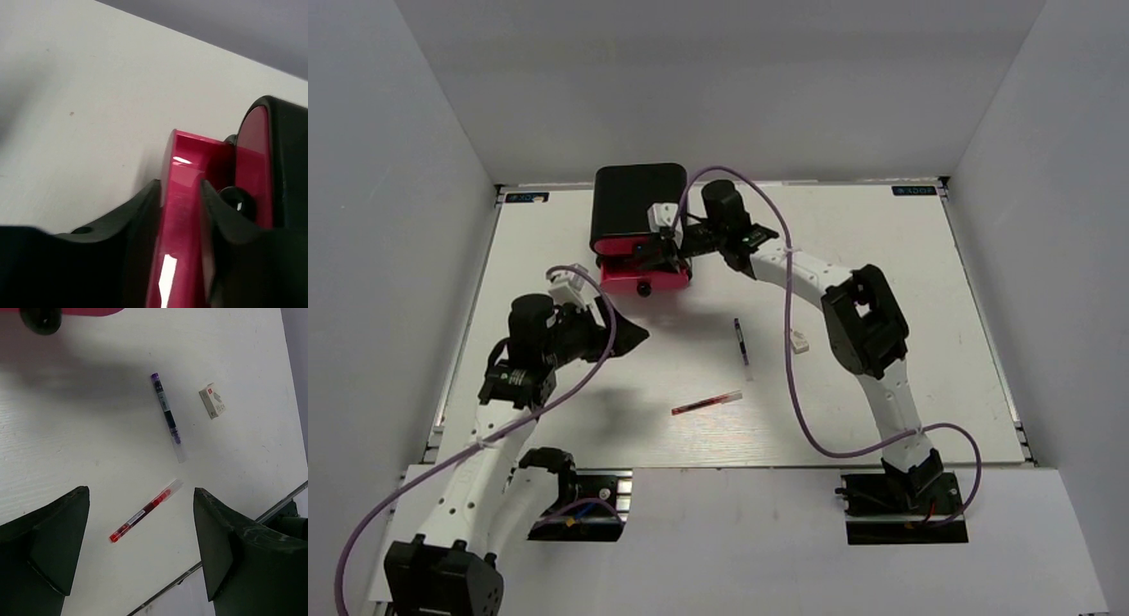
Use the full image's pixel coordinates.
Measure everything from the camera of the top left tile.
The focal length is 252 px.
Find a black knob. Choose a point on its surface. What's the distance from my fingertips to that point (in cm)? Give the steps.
Where the fingertips would meet: pixel (179, 185), depth ≈ 14.9 cm
Black knob: pixel (232, 196), depth ≈ 16.6 cm
Forward = object depth − fingertip depth = 16.6 − 14.9 = 1.7 cm
Right of the fingertips ≈ 3.4 cm
Down from the fingertips ≈ 0.9 cm
Total distance = √(forward² + right² + down²) = √(1.7² + 3.4² + 0.9²) = 3.9 cm
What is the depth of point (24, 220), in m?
0.26
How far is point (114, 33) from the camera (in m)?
0.43
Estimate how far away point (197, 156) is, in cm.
26.0
